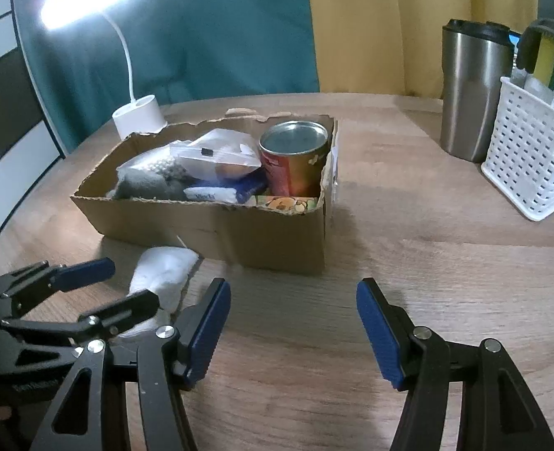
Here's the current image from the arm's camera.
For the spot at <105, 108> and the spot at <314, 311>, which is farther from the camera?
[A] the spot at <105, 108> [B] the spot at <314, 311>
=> A
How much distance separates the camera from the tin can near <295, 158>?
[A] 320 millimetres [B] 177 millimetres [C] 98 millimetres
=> B
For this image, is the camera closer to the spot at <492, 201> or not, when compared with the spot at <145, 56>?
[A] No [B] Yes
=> B
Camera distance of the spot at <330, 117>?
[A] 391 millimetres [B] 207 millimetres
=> B
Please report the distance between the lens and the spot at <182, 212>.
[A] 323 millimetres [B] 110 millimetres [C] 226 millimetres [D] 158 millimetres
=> D
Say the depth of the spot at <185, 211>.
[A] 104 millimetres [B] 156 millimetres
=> B
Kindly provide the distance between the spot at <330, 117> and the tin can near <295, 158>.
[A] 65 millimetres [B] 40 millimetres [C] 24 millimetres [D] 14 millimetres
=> A
